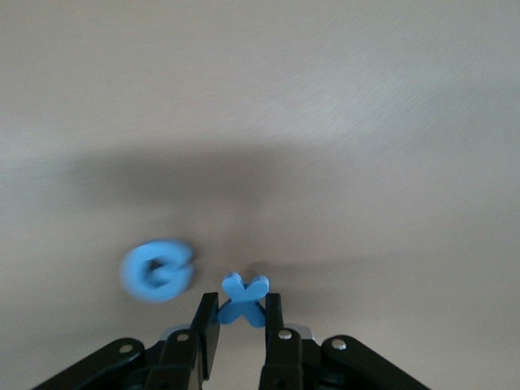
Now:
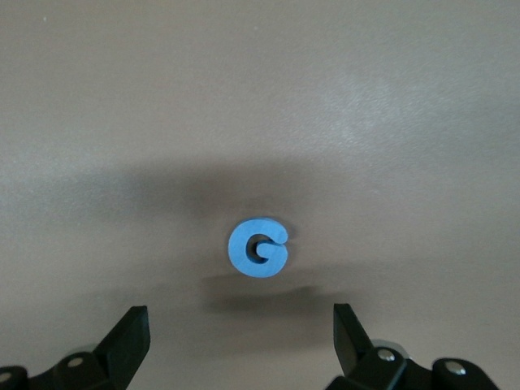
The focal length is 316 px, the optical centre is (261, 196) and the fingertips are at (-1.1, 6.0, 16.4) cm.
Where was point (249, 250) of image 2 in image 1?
[146, 274]
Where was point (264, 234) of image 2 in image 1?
[166, 256]
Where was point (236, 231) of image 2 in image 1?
[136, 253]
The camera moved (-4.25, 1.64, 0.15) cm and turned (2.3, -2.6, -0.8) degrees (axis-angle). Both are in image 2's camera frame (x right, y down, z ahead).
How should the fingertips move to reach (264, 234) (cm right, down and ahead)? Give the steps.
In image 1: (166, 256)
Lens distortion: small
Corrected for the turn = (166, 256) rotated by (-2.3, 2.6, 0.8) degrees = (180, 267)
Disparity in x = 180 - 264 = -84 px
Pixels from centre = 180 - 261 = -81 px
Depth = (focal length * move right - pixels from centre * move ahead) / disparity = (316 * (-4.25) - (-81) * 0.15) / (-84) = (-1343 - (-12.15)) / (-84) = -1330.85 / (-84) = 15.8 cm
Right of the camera = (x - centre x) * depth / focal length = (264 - 261) * 15.8 / 316 = 0.2 cm
Down from the camera = (y - centre y) * depth / focal length = (234 - 196) * 15.8 / 316 = 1.9 cm
From the fingertips = (right, down, depth) - fingertips = (0.2, 1.9, 15.8) - (-1.1, 6.0, 16.4) = (1.3, -4.1, -0.6) cm
Between the fingers? no
